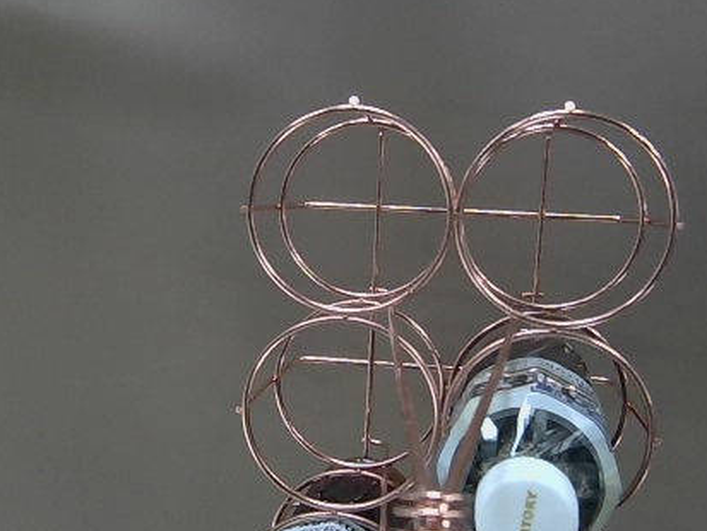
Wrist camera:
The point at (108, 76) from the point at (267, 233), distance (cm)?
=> Roughly 15.4 cm in a straight line.
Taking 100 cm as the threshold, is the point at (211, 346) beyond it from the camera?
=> Nope.
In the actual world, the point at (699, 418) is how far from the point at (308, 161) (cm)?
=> Roughly 31.3 cm in a straight line.
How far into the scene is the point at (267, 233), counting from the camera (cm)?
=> I'd say 55.0 cm.
